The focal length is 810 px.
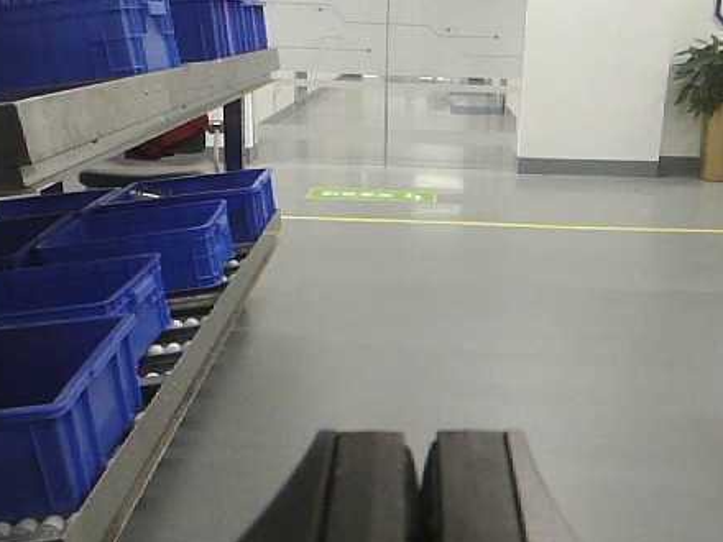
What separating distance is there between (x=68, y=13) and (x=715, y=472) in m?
1.696

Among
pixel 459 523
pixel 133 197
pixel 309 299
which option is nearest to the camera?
pixel 459 523

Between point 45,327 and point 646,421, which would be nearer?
point 45,327

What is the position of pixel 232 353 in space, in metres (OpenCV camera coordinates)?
(-0.392, 0.254, 2.498)

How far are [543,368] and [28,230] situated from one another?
4.966 feet

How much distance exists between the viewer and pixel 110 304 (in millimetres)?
1513

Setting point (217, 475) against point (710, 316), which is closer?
point (217, 475)

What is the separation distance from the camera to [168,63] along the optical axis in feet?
5.477

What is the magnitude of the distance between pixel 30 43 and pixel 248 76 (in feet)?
2.227

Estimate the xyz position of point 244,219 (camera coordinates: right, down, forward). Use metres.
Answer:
(-0.347, -0.155, 2.414)

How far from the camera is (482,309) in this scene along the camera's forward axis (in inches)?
113.28

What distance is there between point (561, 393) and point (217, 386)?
96.4 cm

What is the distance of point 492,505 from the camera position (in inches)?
3.83

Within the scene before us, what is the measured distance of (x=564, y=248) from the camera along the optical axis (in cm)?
364.0

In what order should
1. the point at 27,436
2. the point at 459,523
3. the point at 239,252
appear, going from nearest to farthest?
the point at 459,523
the point at 27,436
the point at 239,252

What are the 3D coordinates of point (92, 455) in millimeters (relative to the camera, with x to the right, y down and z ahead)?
(-388, 268, 1204)

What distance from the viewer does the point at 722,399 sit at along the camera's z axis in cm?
221.2

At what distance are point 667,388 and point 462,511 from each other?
2372mm

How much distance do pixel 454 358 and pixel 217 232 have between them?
0.830m

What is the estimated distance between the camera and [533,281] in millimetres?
3191

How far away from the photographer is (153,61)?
5.249ft

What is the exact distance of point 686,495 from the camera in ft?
5.822

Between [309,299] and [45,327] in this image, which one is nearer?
[45,327]
